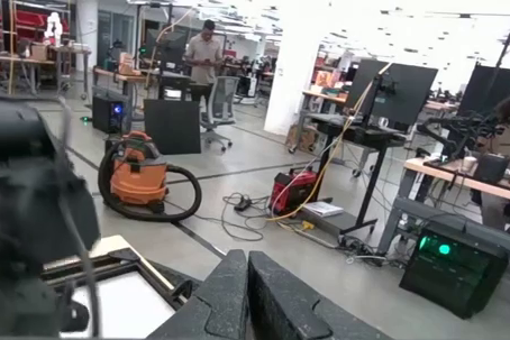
what depth is the vacuum cleaner located at 135,167 at
Reply in plain English. Roughly 3.50 m.
How much is the width of the vacuum cleaner located at 135,167? Reply in plain English. Somewhere near 0.65 m.
length the vacuum cleaner located at 135,167 please
Reply in plain English. around 1.00 m
